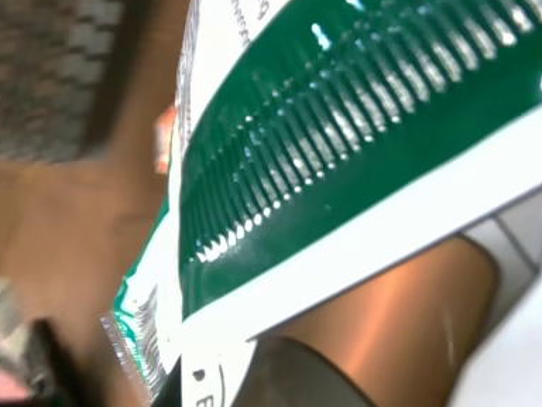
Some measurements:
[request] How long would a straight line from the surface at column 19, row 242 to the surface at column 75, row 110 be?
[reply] about 0.433 m
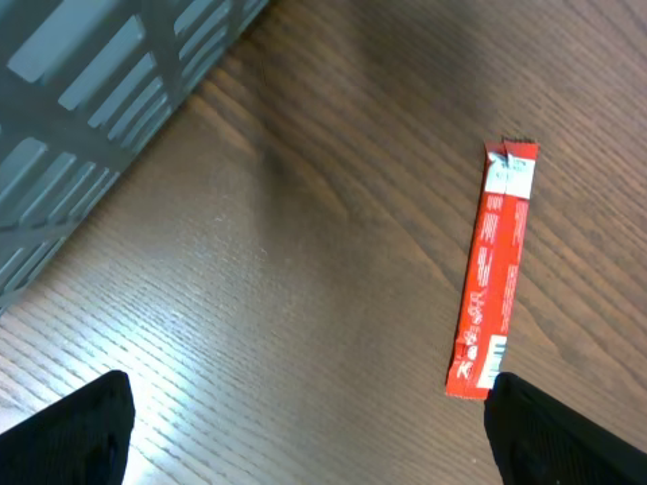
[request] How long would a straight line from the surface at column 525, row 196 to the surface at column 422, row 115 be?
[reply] about 0.078 m
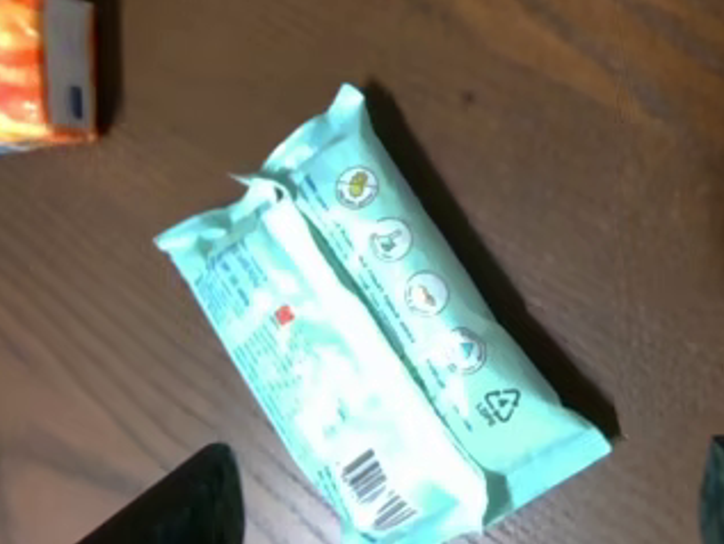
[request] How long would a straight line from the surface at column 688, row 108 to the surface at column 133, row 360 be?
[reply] about 0.203 m
